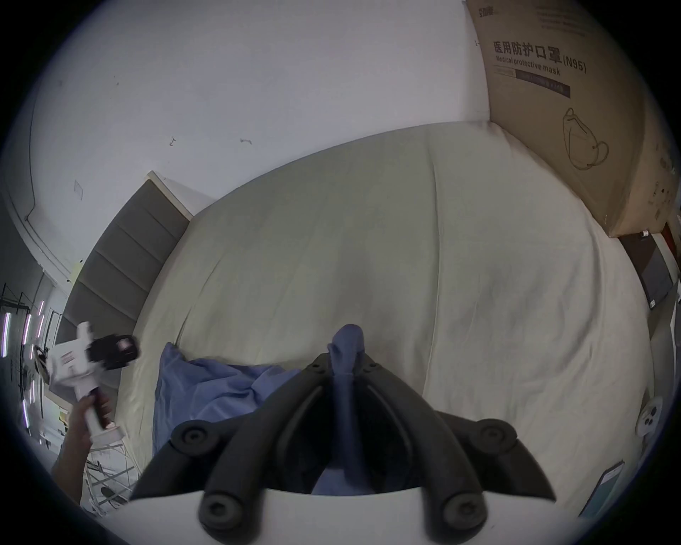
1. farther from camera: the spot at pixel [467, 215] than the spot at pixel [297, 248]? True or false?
false
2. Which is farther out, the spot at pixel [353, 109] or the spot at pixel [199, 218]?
spot at pixel [199, 218]
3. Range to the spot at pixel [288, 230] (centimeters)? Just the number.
40.4
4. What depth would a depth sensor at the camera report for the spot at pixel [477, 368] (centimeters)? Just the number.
15.9
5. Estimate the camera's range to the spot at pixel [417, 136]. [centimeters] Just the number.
48.4
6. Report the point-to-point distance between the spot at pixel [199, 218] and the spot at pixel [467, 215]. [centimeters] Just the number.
105.3
